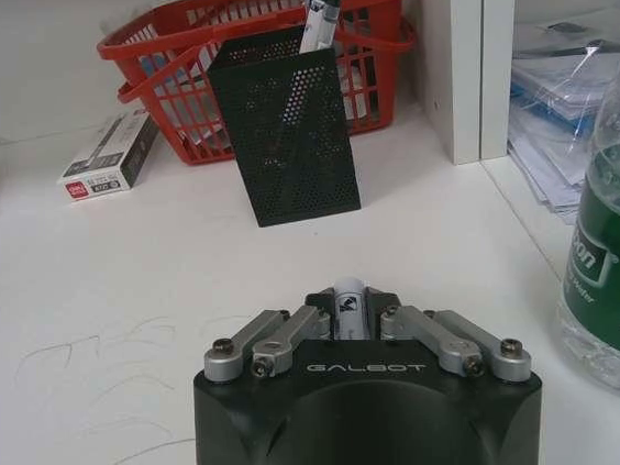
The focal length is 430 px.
The breadth of the black perforated metal pen cup at pixel <280, 97> is about 69 millimetres.
The maximum extent of the black perforated metal pen cup at pixel <280, 97> is roughly 129 millimetres.
The segment joining the black perforated metal pen cup at pixel <280, 97> and the small carton at pixel <107, 167> has a length of 210 millimetres.
Between the black perforated metal pen cup at pixel <280, 97> and the red basket at pixel <165, 50>, the one lying at greater depth is the red basket.
